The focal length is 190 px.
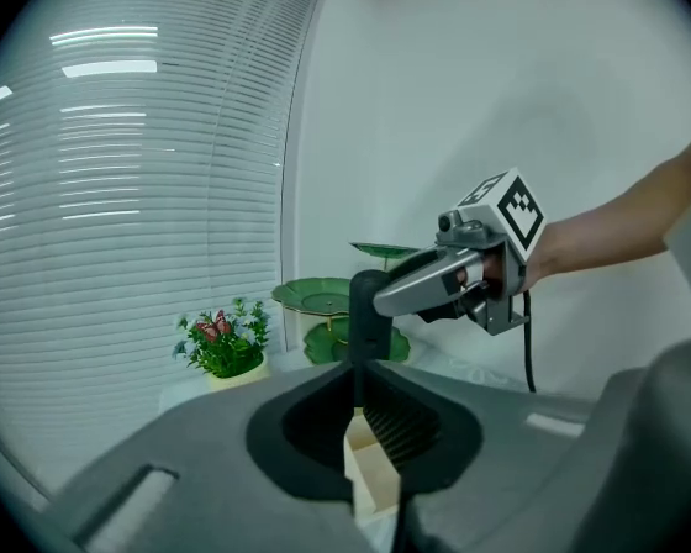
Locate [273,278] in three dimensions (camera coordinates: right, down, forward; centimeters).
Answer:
(-16.8, 0.4, 42.2)

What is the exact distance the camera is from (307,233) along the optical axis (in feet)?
1.42

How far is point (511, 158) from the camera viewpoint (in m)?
0.27

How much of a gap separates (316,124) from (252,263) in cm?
36.9

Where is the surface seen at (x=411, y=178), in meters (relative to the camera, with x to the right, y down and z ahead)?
(0.180, -0.274, 0.462)

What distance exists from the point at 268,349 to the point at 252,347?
16.1 cm

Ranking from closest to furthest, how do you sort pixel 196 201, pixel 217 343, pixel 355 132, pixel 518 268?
pixel 518 268 → pixel 217 343 → pixel 196 201 → pixel 355 132

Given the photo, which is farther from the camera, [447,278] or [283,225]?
[283,225]

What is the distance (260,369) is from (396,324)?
41.4 centimetres

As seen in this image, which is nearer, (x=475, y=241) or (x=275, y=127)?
(x=475, y=241)

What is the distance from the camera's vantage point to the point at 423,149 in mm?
417

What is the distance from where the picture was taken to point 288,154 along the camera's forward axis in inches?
14.44

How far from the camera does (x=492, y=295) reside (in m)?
0.15

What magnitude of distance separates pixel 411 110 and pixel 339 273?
0.53m

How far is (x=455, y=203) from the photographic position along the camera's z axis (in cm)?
38.2

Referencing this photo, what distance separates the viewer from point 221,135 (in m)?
0.29

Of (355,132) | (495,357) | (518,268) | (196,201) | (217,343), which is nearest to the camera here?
(518,268)

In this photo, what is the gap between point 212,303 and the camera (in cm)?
35.0

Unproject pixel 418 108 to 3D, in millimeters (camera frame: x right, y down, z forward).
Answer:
(199, -480, 394)

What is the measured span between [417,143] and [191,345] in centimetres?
66.8

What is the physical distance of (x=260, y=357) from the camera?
1.008 feet
